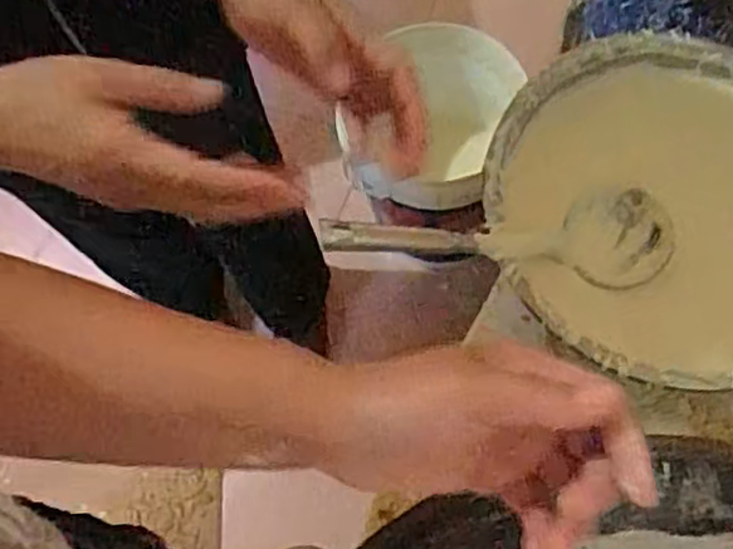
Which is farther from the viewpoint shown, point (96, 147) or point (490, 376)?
point (96, 147)

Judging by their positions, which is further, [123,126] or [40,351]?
[123,126]

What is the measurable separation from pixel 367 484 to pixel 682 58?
64.2 centimetres

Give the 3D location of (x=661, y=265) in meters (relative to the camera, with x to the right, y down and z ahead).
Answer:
(0.295, -0.008, 0.743)

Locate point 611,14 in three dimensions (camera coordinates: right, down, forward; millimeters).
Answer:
(345, -368, 1045)

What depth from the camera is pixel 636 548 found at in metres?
0.446

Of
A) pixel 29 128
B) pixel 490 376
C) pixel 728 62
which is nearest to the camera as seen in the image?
pixel 490 376

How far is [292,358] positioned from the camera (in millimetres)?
354

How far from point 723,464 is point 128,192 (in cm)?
37.6

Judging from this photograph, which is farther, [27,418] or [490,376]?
[27,418]

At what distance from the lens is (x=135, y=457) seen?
0.377 meters

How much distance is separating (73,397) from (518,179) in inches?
20.03

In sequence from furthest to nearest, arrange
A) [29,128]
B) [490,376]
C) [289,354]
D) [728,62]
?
[728,62]
[29,128]
[289,354]
[490,376]

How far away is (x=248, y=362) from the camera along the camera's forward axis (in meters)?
0.353

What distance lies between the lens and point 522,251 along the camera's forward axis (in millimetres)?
737

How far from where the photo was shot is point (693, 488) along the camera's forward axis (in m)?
0.457

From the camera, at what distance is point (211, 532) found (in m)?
1.352

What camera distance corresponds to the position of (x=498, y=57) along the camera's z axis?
4.191 ft

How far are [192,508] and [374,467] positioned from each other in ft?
3.529

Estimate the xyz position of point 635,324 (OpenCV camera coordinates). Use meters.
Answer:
(0.262, 0.049, 0.730)

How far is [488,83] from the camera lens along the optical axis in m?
1.331

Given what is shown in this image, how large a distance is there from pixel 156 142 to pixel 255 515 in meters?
1.072

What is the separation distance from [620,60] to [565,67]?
0.062 m
